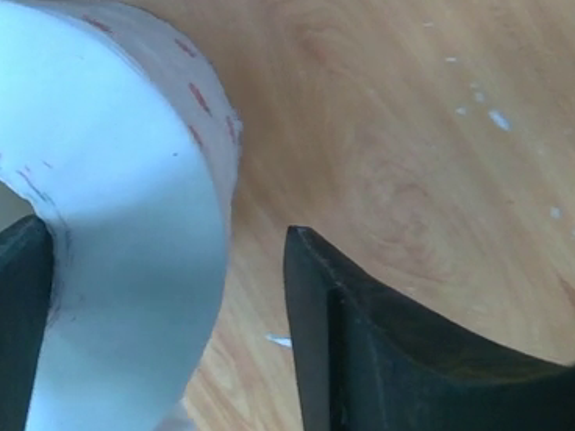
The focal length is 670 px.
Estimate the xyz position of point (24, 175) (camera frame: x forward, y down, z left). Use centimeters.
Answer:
(12.6, -0.8, 5.2)

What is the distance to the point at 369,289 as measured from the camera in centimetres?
10.4

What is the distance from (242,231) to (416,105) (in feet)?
0.25

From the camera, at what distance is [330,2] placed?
0.23 m

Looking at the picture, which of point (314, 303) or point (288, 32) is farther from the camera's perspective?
point (288, 32)

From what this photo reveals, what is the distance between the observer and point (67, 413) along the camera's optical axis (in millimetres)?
139

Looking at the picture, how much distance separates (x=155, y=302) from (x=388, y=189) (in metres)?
0.13

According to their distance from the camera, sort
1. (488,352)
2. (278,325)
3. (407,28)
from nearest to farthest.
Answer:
1. (488,352)
2. (407,28)
3. (278,325)

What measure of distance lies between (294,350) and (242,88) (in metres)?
0.12

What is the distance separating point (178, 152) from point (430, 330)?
6.2cm

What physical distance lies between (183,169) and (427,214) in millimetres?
139

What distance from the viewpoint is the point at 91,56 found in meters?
0.12

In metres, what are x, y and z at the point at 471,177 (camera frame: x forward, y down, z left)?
(0.247, -0.014, -0.064)

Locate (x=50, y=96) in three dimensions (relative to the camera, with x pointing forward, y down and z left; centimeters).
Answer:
(12.3, -2.3, 4.6)

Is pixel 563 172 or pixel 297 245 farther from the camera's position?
pixel 563 172

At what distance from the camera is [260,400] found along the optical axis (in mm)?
273

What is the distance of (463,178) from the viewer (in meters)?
0.25

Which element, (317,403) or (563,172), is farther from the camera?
(563,172)

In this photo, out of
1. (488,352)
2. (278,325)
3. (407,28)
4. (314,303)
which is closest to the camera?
(488,352)

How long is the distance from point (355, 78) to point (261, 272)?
0.262ft

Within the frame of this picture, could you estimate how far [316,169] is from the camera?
0.811ft

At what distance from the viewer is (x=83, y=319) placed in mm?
136

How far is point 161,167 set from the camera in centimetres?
13.0
